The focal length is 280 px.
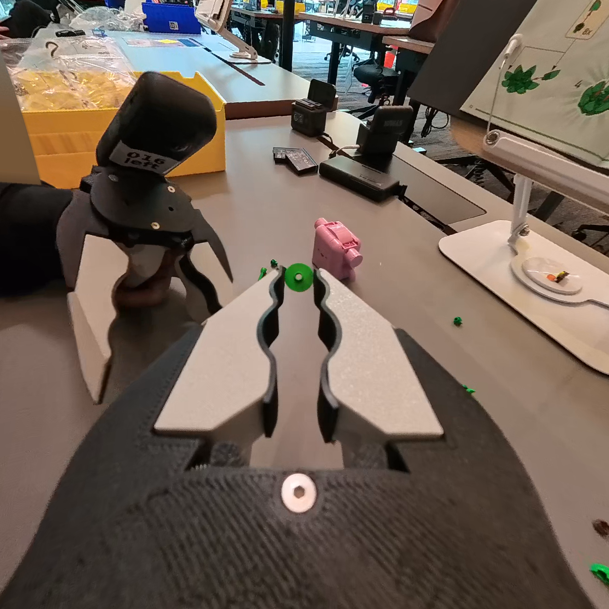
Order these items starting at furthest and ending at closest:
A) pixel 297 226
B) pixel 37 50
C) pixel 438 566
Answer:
pixel 37 50 → pixel 297 226 → pixel 438 566

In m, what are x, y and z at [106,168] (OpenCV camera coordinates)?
(-0.140, -0.097, 0.197)

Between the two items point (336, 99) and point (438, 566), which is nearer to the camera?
point (438, 566)

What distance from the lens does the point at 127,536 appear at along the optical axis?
0.045 meters

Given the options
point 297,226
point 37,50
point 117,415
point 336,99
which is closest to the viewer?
point 117,415

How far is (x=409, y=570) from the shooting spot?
43 mm

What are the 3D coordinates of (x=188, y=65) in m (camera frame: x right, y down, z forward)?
(-0.380, -0.784, 0.901)

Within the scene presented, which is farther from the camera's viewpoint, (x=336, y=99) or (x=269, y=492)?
(x=336, y=99)

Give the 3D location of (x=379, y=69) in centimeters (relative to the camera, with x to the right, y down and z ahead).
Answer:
(64.7, -204.2, 241.3)

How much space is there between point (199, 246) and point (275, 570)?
0.722 ft

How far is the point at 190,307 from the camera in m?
0.254

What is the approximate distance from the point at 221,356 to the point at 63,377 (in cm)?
22.6

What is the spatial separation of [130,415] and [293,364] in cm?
18.9

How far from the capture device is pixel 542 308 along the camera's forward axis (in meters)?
0.315

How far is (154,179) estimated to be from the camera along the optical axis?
0.218 metres

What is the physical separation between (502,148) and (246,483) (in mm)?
324

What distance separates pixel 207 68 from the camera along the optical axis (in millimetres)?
885

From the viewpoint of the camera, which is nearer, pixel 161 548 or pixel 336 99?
pixel 161 548

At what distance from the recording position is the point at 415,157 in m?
0.588

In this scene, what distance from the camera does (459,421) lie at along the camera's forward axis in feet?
0.221

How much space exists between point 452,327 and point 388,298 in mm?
69

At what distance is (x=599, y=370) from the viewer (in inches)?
10.50

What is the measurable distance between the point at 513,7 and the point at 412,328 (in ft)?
1.033
